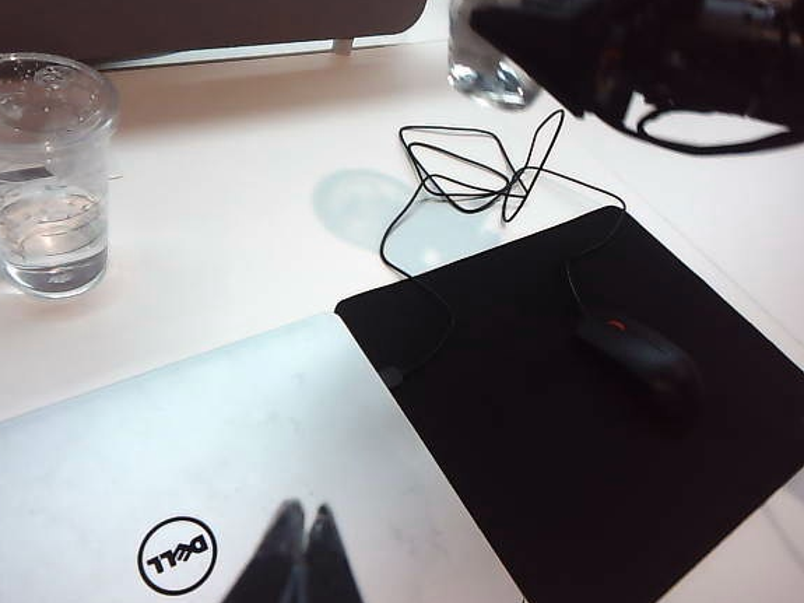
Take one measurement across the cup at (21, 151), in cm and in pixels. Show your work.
Real size ≈ 15.3 cm
Endpoints: (12, 280), (29, 53)
Size in the image = sqrt((29 - 12)^2 + (280 - 53)^2) = 228 px
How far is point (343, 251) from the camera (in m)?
0.546
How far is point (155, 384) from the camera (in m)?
0.404
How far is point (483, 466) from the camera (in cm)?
43.1
